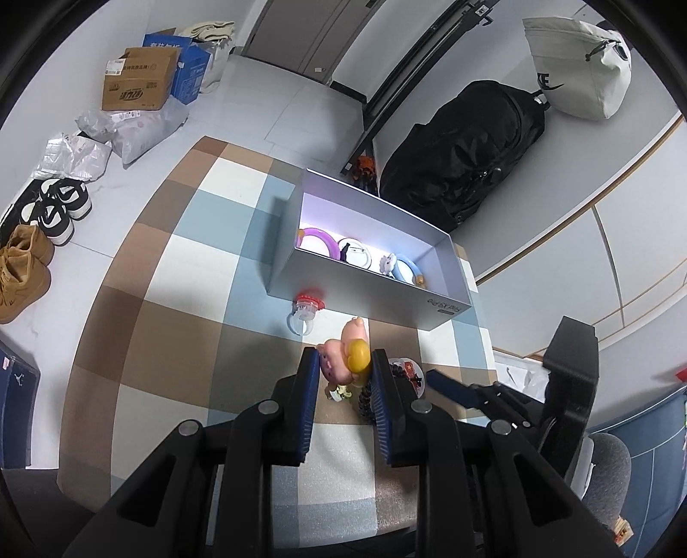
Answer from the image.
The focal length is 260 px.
For point (451, 201) and point (424, 310), which is farther from the camera?
=> point (451, 201)
what's the real distance point (440, 194) to point (451, 201)
Give it in mm.
=> 28
How far away from the viewer does point (387, 508) sit (mm)?
=> 159
How far does point (420, 406) lie from the point of view of this shot (mm)?
=> 78
